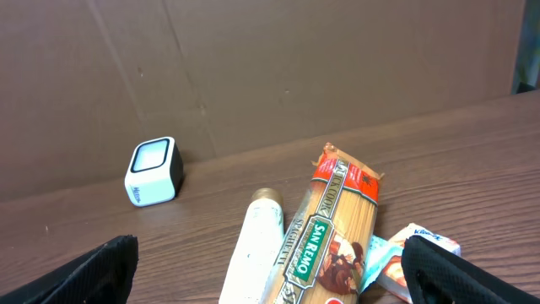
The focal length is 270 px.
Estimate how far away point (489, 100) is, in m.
0.579
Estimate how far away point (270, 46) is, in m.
0.547
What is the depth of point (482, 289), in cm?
6.0
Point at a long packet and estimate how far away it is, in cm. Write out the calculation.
Pixel: (319, 265)
Endpoints: (292, 221), (365, 251)
Span in the image = sqrt((365 - 292)**2 + (251 - 221)**2) = 79 px
Real span ~ 7.5 cm
Distance = focal length * real span / span in the image = 270 * 7.5 / 79 = 25.6 cm
